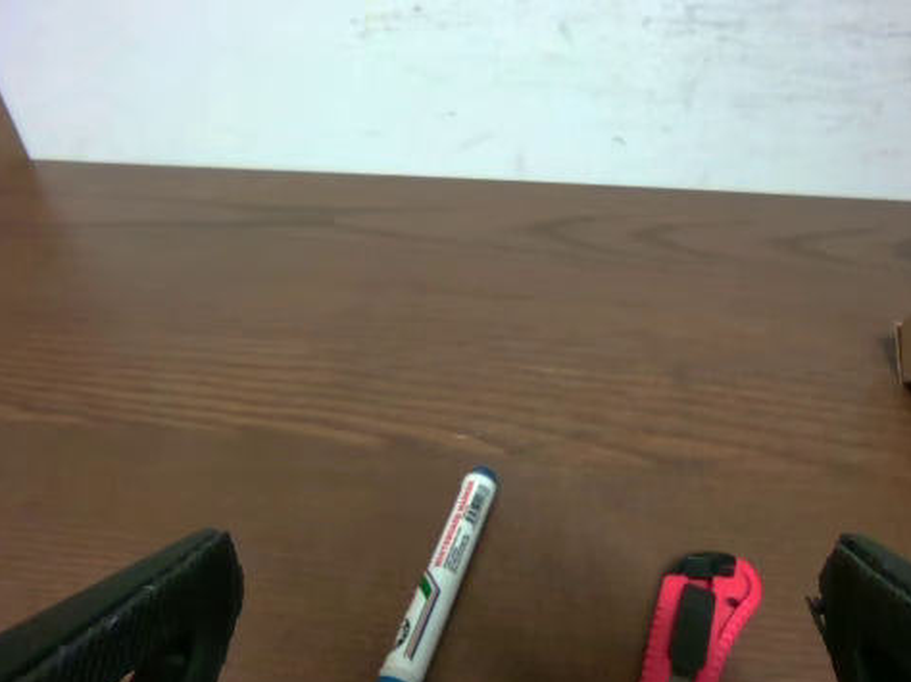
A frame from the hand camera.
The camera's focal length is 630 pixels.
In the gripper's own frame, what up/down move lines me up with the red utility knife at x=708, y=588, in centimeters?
It's 11.9 centimeters down.
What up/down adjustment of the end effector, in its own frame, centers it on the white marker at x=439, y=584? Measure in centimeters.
It's 11.5 centimeters down in the gripper's frame.
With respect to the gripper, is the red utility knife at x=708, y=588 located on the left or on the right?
Confirmed: right.
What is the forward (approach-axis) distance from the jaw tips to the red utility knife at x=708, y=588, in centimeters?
The red utility knife at x=708, y=588: 10.5 centimeters.
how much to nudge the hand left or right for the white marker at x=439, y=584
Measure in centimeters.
Just about 3.2 centimeters to the left.
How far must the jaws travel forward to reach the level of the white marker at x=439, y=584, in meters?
Estimated 0.103 meters.
